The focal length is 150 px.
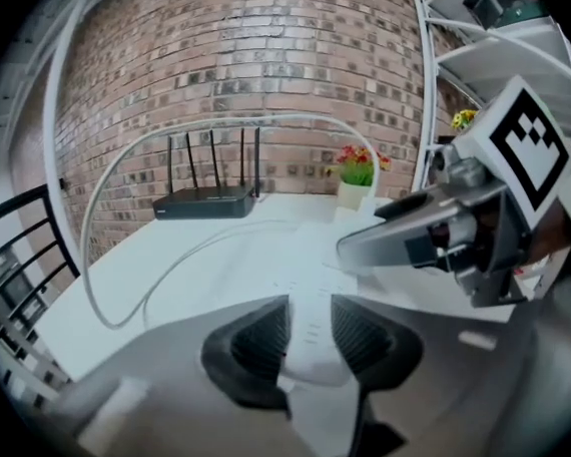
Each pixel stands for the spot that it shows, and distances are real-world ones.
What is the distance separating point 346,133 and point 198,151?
0.537 m

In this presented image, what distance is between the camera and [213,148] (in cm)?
42.1

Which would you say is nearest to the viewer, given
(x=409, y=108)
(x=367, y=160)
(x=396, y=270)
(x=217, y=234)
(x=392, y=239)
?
(x=392, y=239)

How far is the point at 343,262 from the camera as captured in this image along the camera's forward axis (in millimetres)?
125

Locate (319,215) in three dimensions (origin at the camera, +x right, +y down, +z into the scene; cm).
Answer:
(8.3, -3.1, 36.7)

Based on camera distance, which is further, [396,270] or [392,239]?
[396,270]

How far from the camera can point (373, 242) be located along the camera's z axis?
97 millimetres

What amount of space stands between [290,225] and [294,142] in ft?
1.095

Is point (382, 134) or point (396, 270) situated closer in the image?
point (396, 270)

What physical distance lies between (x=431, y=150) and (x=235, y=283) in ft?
2.429

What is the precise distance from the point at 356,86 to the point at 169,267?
71.3 cm

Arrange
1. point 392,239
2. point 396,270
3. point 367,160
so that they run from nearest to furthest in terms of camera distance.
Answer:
point 392,239
point 396,270
point 367,160

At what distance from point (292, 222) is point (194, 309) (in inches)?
9.39

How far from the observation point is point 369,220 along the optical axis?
127 millimetres

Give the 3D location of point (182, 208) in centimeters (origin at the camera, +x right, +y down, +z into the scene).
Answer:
(-23.8, -4.3, 31.8)

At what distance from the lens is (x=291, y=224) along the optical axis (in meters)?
0.317

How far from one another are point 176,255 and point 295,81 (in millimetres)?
590

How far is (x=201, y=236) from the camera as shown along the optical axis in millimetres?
267

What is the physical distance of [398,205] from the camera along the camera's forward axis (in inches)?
5.37

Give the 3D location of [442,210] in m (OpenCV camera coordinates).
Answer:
(0.093, -0.010, 0.062)

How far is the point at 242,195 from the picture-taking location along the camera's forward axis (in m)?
0.342

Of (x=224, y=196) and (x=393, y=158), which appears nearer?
(x=224, y=196)

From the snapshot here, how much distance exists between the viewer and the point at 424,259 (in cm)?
7.4
